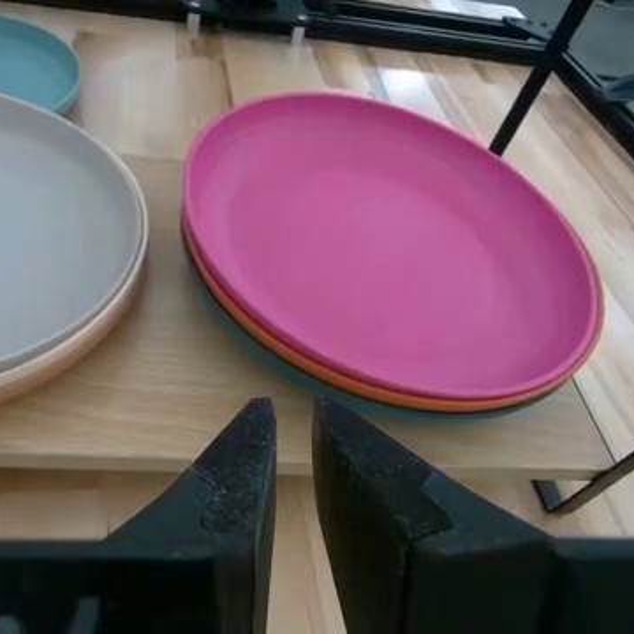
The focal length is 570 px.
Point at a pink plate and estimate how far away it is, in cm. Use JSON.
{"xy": [390, 238], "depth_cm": 29.3}
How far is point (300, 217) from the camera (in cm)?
28.7
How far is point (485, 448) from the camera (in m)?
0.245
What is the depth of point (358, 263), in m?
0.277
